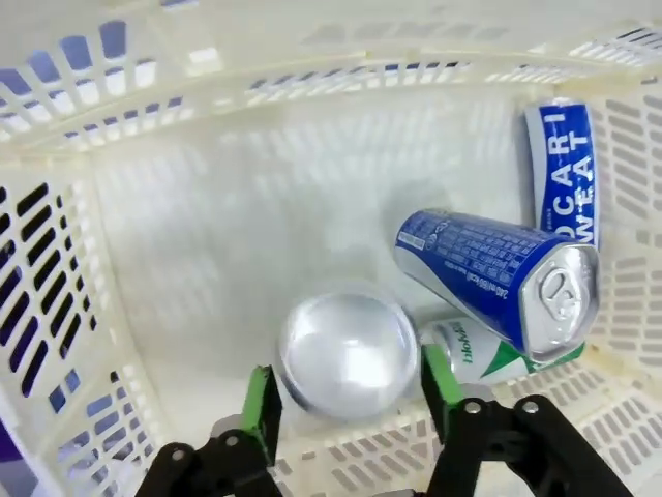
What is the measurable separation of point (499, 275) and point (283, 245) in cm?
13.7

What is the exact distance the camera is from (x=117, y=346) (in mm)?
208

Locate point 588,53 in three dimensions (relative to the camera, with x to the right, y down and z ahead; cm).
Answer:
(13.1, -10.3, 14.0)

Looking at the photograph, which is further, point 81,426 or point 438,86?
point 438,86

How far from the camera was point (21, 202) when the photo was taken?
128mm

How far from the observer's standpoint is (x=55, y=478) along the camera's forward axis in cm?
10.5

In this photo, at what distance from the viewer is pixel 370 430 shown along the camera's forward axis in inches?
10.19

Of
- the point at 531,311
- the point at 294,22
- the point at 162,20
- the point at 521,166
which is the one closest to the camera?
the point at 162,20

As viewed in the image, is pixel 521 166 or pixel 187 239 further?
pixel 521 166

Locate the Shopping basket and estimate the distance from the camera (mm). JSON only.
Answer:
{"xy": [155, 206], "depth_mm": 216}

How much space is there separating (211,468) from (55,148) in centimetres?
17.1

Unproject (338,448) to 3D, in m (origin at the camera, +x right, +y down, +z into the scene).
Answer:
(0.004, 0.140, 0.246)

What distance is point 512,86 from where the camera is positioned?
0.240 metres

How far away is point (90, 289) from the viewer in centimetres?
19.0

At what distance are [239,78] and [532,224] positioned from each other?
9.39 inches

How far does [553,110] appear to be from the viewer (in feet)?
0.692

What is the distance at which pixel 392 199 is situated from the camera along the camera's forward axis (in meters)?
0.243

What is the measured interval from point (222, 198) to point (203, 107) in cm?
6.1
